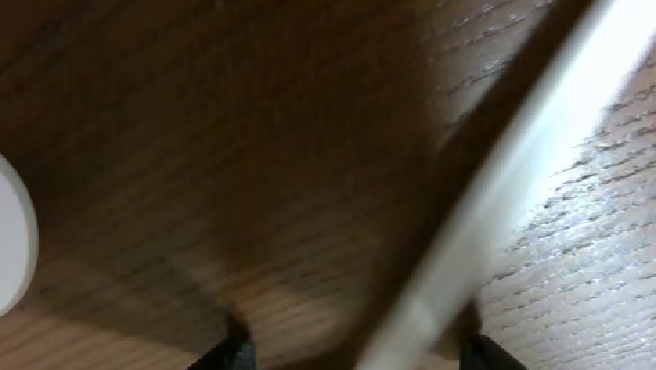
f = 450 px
How far is the surface at x=543, y=148 to the surface at x=580, y=82?
=> 1.1cm
Length of the straight line joining the surface at x=100, y=196 and the surface at x=75, y=223?
=> 0.8cm
Calculate the distance from the surface at x=97, y=111 to the surface at x=548, y=219.
=> 7.3cm
At what distance from the camera does the surface at x=97, y=111 appear?
=> 6.6cm
Tell me the distance from the viewpoint to the surface at x=543, y=148.
=> 6.7cm
depth from camera for the surface at x=580, y=82
=> 6.0cm
Guess how far the surface at x=100, y=196 is from the lens.
=> 7.4cm
